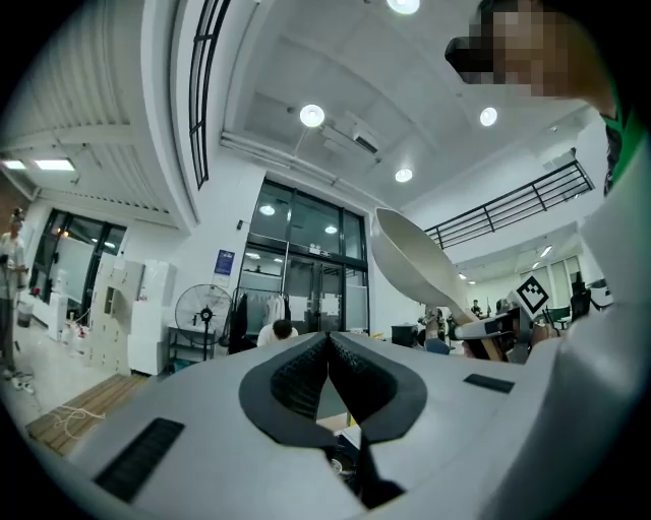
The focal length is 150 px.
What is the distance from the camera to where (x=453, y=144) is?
10.777 ft

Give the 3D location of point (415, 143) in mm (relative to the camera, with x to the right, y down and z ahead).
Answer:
(2606, -3461, 3630)

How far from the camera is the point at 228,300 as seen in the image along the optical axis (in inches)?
93.12

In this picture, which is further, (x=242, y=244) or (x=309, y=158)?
(x=309, y=158)

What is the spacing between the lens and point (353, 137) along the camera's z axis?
3.048 meters

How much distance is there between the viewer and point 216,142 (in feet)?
8.654

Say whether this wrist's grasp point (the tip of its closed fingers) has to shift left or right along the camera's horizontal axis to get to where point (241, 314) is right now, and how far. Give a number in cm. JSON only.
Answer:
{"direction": "left", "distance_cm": 160.8}

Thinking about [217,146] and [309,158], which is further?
[309,158]

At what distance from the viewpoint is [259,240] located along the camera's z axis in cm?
339.8

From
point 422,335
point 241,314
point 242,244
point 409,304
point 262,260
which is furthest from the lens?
point 409,304

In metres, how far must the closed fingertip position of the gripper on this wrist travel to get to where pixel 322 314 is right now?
4.029

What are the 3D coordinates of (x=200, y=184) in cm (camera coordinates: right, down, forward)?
(-269.9, -158.6, 254.1)

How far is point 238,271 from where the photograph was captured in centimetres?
278.1

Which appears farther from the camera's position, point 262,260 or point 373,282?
point 373,282

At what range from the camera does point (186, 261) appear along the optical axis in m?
2.261

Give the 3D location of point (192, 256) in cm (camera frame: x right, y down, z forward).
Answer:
(-252.7, -4.6, 234.3)

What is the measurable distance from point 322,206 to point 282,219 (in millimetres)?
1532

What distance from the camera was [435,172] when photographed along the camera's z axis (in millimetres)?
4347

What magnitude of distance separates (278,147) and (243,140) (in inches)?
47.33

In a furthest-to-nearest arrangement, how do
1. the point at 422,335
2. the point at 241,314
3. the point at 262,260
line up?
the point at 422,335, the point at 262,260, the point at 241,314

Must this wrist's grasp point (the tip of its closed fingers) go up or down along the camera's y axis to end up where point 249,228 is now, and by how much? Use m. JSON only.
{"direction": "up", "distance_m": 0.730}

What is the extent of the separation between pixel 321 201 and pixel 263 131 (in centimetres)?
280.3

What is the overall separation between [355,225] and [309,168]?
255.3 cm

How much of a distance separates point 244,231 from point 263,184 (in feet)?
5.648

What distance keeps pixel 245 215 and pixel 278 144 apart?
2.679 m

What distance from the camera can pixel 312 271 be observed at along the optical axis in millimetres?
4021

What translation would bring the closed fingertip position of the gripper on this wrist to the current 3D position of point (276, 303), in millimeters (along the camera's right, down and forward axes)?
(-993, 786, 2665)
